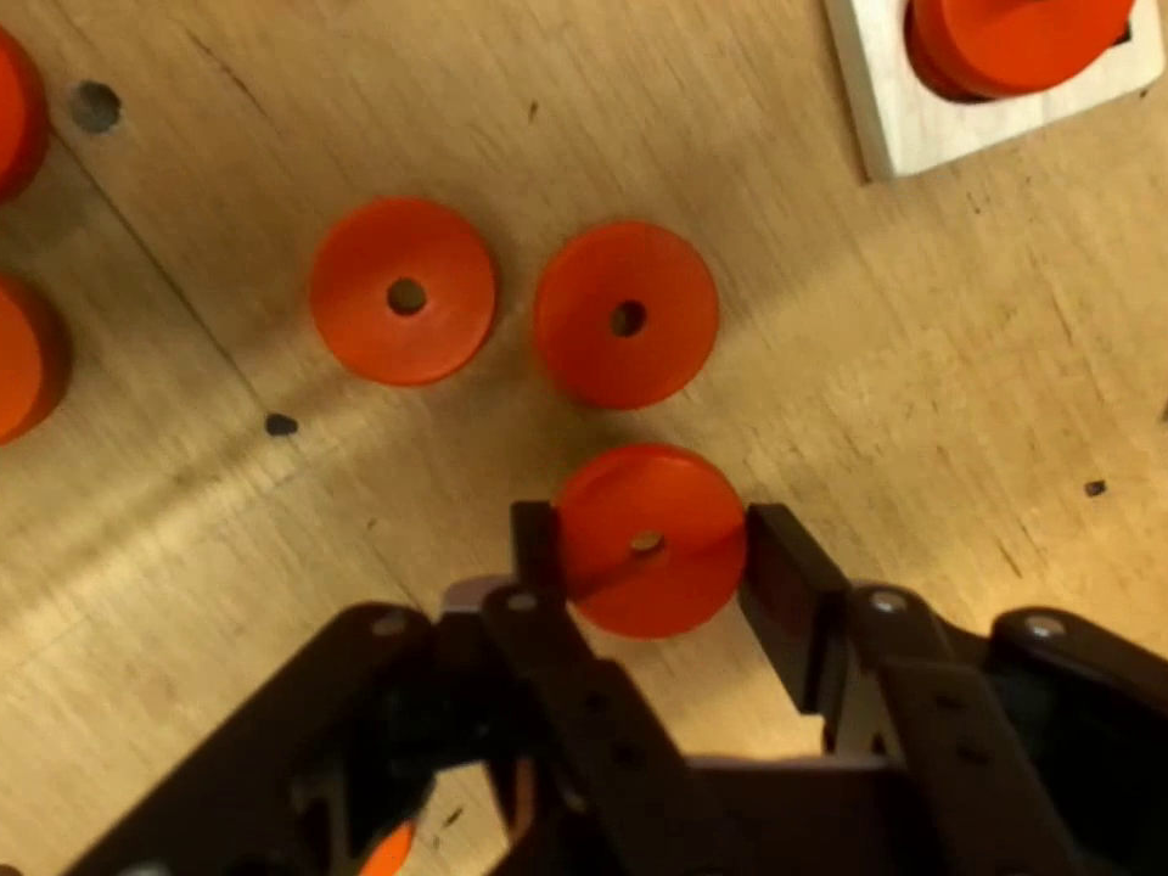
Verify: width of the loose red-orange disc near x=624, y=364 > 6 cm? Reply YES or NO.

NO.

how far is it the twin near x=403, y=347 to the loose red-orange disc near x=624, y=364
Answer in cm.

4.3 cm.

Would the twin near x=403, y=347 go between two walls 5 cm apart? Reply YES or NO.

YES.

What's the depth of the twin near x=403, y=347 in this frame? Answer in cm.

17.3 cm.

What is the distance between the camera and the loose red-orange disc near x=624, y=364? Answer in cm.

17.6 cm.

